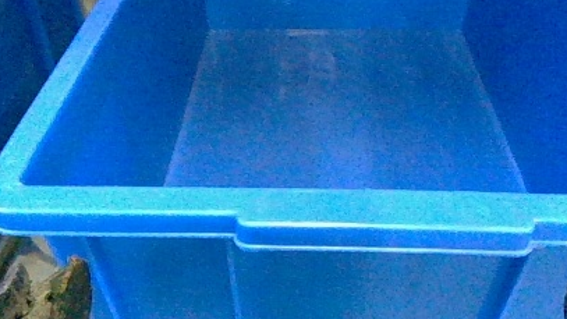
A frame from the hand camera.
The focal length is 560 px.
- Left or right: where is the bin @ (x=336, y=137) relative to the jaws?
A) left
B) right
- B) right
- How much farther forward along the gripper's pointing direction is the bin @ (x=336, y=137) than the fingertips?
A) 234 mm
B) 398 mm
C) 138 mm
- B) 398 mm
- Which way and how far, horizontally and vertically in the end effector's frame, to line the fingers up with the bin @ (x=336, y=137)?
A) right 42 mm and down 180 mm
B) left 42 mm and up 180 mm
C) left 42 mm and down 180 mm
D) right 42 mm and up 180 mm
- A) right 42 mm and down 180 mm
